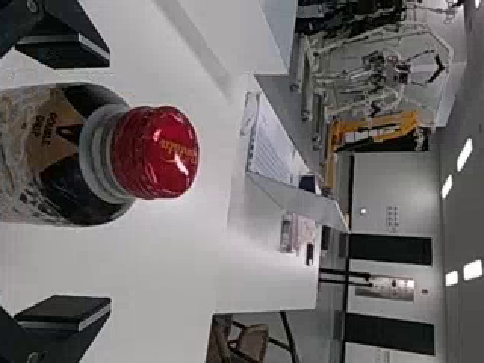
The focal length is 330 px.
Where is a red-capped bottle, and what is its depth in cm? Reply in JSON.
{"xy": [91, 155], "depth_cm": 12.6}
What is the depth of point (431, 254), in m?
7.96
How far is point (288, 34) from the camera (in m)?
0.48
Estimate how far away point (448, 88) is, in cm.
629.5
